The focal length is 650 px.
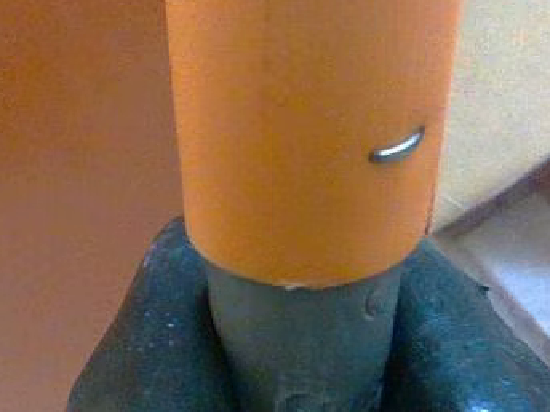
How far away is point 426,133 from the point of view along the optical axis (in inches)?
2.27

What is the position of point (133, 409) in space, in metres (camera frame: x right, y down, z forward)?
(-0.013, 0.019, 0.058)

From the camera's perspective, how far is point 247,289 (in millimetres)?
60

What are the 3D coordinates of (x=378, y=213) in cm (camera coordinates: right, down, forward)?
(0.9, 0.1, 5.8)

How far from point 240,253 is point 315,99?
15 mm

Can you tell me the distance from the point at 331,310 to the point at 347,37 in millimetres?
24

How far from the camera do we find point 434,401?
0.208 feet

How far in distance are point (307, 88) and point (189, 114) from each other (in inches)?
0.43

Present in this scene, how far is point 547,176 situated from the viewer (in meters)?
0.718

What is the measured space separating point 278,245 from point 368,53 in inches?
0.69

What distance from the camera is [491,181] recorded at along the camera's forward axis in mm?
726

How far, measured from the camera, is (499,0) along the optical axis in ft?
2.033

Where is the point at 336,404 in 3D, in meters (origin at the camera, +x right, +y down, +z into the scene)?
(0.006, 0.021, 0.068)

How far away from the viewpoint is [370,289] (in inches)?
2.41

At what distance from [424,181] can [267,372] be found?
25mm

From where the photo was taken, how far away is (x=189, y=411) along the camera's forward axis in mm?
60

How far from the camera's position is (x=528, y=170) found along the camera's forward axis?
0.714 m
